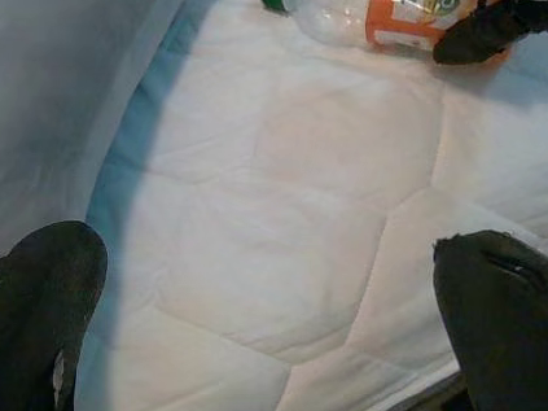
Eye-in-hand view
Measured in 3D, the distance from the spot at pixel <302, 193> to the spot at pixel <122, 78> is 12.8cm.
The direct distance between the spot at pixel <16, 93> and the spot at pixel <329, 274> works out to 19.7cm.
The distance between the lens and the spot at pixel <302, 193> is 33.7cm.
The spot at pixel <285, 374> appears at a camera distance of 30.9cm.
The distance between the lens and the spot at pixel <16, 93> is 22.5cm.
